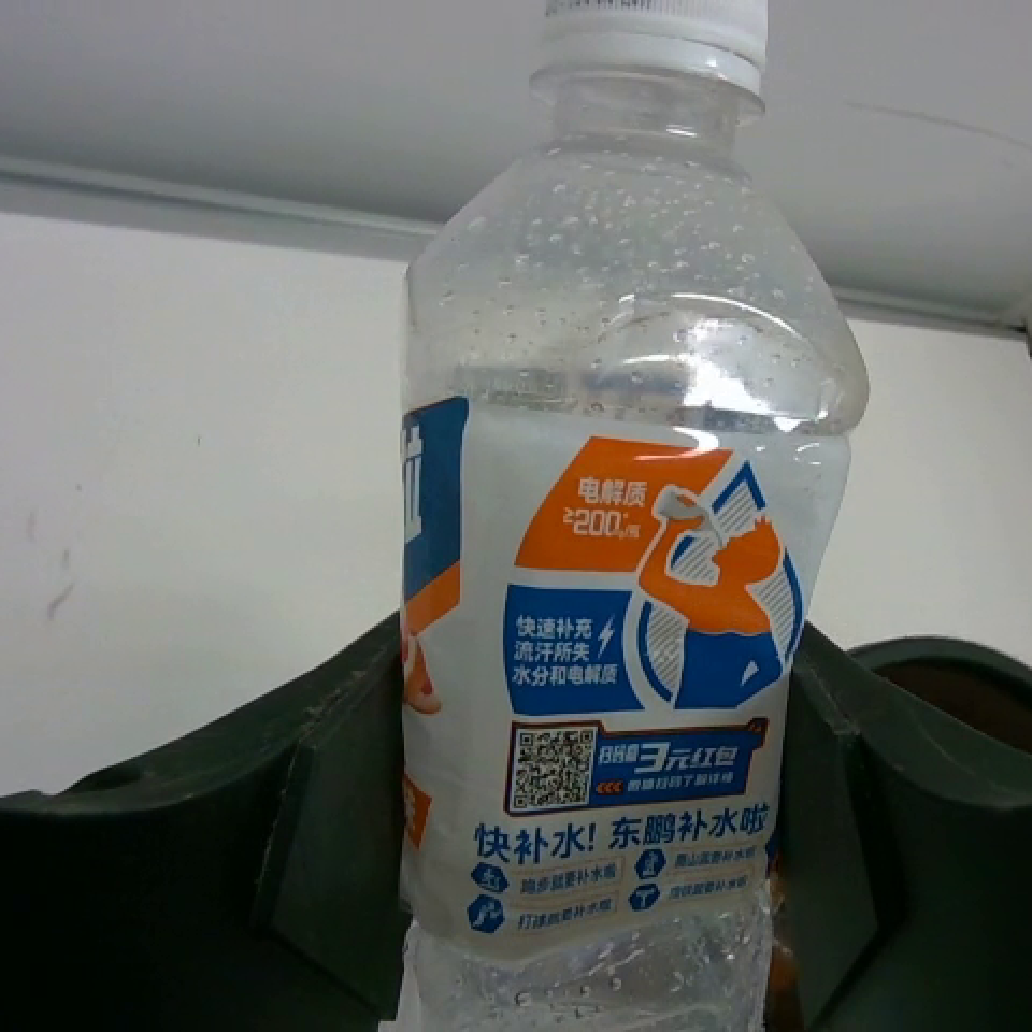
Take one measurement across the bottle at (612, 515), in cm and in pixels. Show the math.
Real size ≈ 5.6 cm
Edge pixels: (405, 515), (835, 515)
Size in pixels = 835 − 405 = 430 px
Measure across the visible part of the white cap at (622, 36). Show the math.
Real size ≈ 2.9 cm
Edge pixels: (544, 30), (763, 48)
Size in pixels = √((763 − 544)² + (48 − 30)²) = 220 px
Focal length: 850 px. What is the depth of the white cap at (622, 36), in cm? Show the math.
Distance from the camera = focal length × real size ÷ size in pixels = 850 × 2.9 ÷ 220 = 11.2 cm
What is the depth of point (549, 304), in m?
0.100
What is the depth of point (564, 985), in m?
0.112
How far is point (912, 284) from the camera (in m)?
0.760
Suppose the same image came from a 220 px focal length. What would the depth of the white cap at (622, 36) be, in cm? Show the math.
Distance from the camera = focal length × real size ÷ size in pixels = 220 × 2.9 ÷ 220 = 2.9 cm
